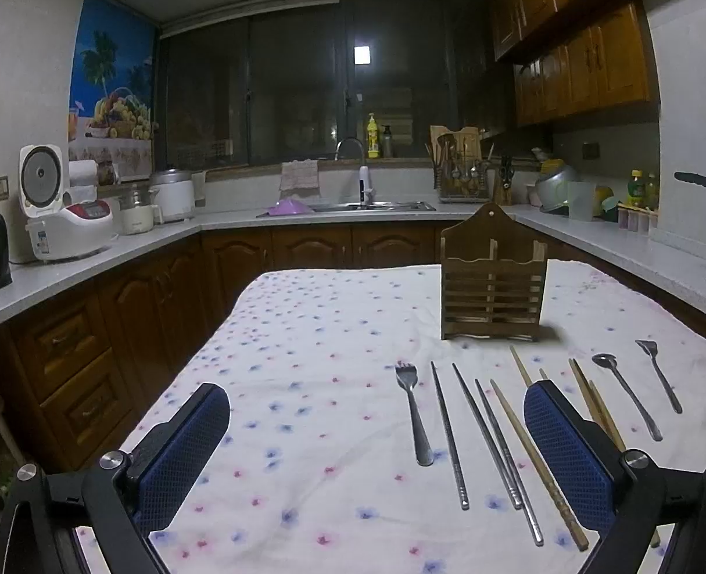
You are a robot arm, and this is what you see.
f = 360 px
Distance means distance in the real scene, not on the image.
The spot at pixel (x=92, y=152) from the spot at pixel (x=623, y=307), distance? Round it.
228cm
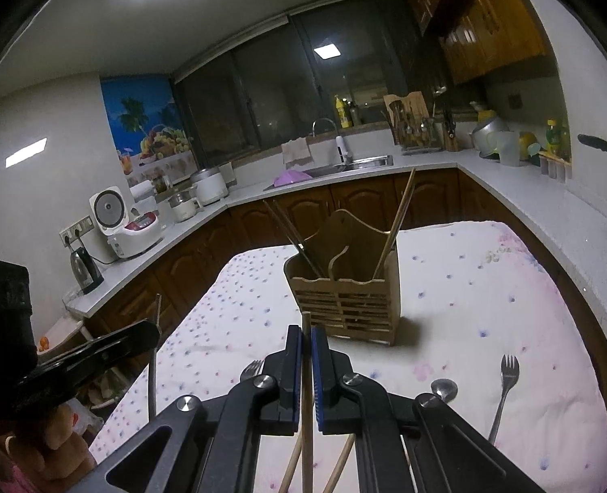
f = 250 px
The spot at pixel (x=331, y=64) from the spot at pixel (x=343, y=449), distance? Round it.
217cm
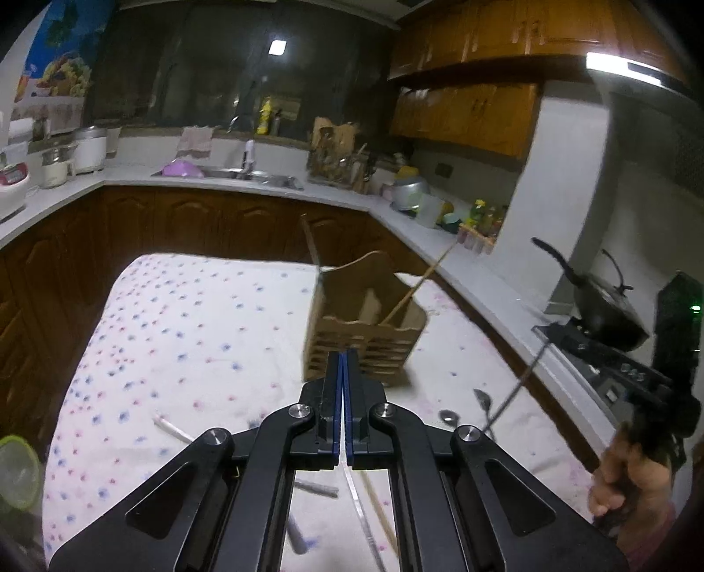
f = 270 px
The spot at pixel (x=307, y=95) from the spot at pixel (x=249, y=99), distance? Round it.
40cm
